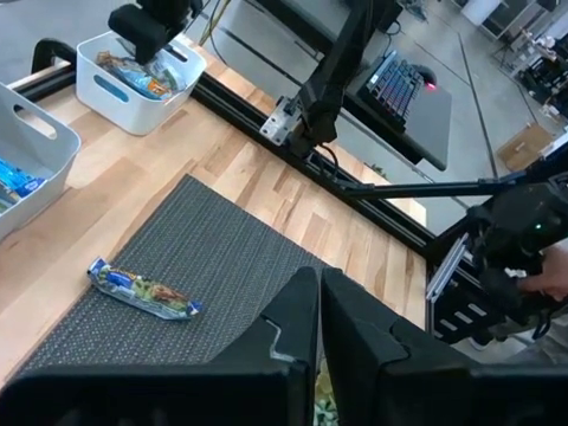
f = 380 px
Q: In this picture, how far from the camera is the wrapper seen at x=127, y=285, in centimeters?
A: Around 43.3 cm.
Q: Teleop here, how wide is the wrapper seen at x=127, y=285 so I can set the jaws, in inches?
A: Maybe 1.4 in.
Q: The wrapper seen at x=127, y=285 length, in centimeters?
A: It comes to about 13.1 cm.
